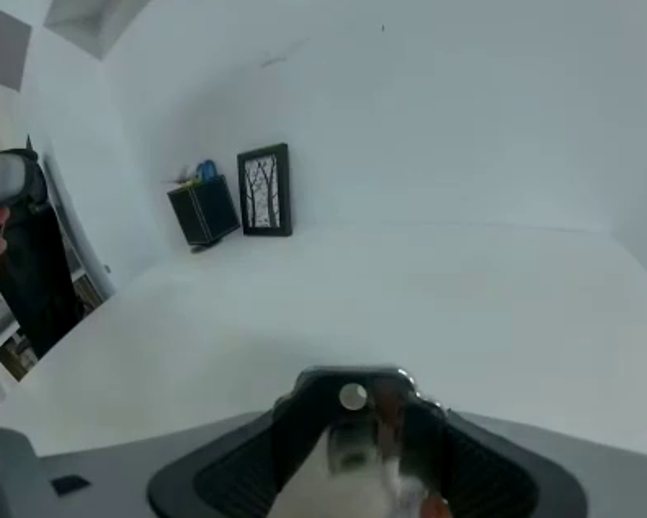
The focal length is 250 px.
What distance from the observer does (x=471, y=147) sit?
0.945ft

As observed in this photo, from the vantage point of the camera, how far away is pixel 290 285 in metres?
0.293

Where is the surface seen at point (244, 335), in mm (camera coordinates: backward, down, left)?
(-232, 73, 79)

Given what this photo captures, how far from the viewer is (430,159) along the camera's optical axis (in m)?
0.321

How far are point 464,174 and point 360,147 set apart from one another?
157mm

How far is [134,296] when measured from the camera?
1.245 ft

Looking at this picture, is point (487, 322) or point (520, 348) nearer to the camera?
point (520, 348)

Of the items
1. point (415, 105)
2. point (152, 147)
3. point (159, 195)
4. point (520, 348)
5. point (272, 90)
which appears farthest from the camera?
point (159, 195)

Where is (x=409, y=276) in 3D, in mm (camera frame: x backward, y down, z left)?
(-254, 18, -92)

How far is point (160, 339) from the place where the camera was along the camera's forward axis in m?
0.260

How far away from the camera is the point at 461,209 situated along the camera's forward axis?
1.090 ft

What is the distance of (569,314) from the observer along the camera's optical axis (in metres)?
0.151

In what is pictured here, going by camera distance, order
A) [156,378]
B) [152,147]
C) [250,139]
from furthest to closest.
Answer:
1. [152,147]
2. [250,139]
3. [156,378]

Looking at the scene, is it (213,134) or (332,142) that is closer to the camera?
(332,142)

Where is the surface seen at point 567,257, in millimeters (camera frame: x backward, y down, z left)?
(-215, -12, -291)

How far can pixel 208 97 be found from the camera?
0.431m

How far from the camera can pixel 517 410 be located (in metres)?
0.106

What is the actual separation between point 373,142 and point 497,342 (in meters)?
0.311

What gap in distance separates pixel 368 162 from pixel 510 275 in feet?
0.837

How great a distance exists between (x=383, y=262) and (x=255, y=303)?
0.157 metres

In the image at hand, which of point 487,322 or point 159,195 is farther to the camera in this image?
point 159,195

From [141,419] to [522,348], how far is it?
324 millimetres

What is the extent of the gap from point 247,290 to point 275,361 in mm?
131
